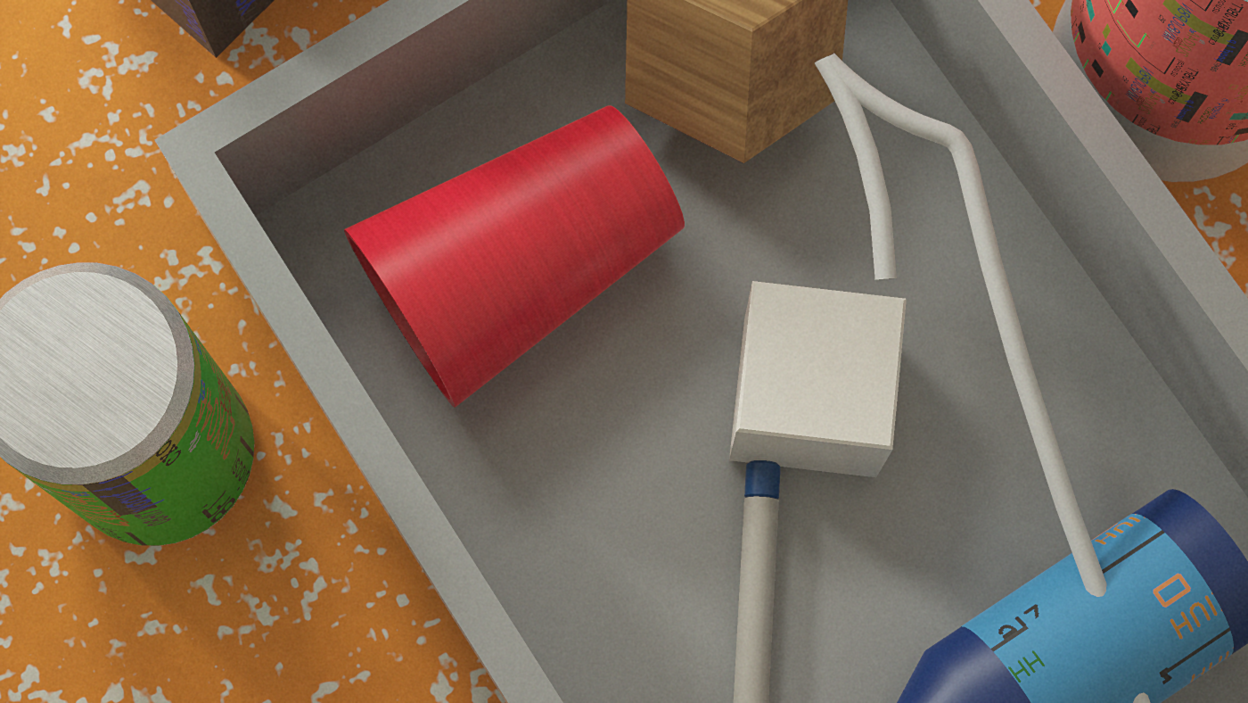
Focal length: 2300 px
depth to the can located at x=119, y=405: 660 mm.
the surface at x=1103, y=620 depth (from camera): 711 mm.
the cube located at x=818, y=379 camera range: 734 mm.
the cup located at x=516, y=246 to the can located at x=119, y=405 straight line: 140 mm.
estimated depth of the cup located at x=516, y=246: 730 mm.
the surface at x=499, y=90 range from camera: 809 mm.
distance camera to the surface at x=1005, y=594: 767 mm.
